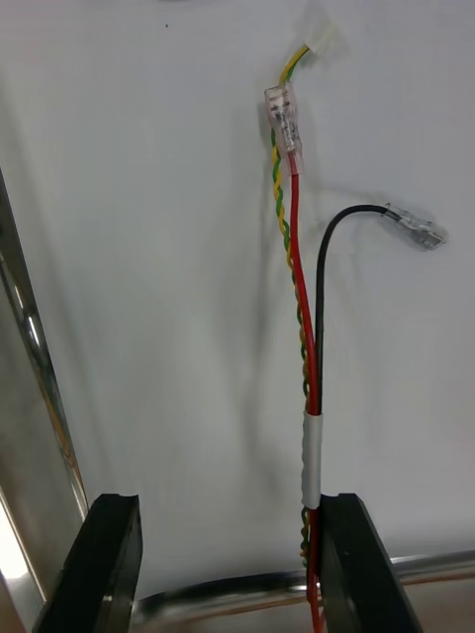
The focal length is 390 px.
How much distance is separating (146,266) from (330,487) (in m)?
0.11

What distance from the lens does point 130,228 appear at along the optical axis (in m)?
0.12

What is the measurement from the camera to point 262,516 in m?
0.16

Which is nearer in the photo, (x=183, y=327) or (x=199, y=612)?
(x=183, y=327)

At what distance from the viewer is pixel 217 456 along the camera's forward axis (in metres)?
0.15

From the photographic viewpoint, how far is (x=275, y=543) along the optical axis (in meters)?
0.17

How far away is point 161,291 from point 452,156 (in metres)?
0.10

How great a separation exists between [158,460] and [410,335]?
10.2 centimetres

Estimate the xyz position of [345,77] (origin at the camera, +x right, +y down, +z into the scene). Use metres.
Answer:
(0.032, -0.066, 0.107)

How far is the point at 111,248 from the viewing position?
11.9 centimetres

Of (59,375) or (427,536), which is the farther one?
(427,536)

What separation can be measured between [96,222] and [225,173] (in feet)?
0.13

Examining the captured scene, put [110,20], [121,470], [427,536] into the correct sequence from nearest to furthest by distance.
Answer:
[110,20] < [121,470] < [427,536]

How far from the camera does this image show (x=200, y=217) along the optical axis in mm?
117

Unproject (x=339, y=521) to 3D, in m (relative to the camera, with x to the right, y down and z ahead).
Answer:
(0.026, 0.048, 0.091)

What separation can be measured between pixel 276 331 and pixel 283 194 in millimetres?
45

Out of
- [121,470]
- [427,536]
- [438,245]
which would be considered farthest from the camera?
[427,536]

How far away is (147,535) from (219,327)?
95 mm

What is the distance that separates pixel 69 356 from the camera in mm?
130

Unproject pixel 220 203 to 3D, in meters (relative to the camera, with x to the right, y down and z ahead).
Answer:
(-0.003, -0.034, 0.116)

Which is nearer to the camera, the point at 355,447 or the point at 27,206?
the point at 27,206

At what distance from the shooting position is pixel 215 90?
0.348 feet

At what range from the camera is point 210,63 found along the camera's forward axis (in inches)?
4.08
